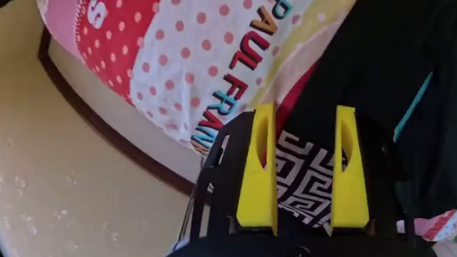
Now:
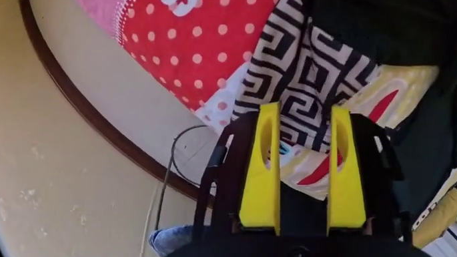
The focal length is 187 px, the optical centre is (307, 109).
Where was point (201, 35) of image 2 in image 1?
[110, 36]
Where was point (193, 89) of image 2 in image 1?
[119, 85]
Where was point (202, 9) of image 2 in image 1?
[108, 16]
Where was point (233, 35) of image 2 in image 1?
[128, 27]
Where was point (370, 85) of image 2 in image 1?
[292, 33]
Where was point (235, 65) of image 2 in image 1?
[133, 52]
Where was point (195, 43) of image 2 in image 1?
[110, 45]
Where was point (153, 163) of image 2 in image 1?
[185, 183]
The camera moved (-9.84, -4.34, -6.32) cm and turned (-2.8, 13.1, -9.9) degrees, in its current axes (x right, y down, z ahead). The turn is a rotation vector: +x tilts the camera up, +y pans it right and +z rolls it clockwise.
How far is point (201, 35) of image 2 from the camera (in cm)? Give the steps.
Same point in image 1: (110, 36)
Lens distortion: too large to triangulate
Depth ≈ 12.0 cm
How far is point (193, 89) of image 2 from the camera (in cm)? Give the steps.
Same point in image 1: (119, 85)
Lens distortion: too large to triangulate
Depth ≈ 14.1 cm
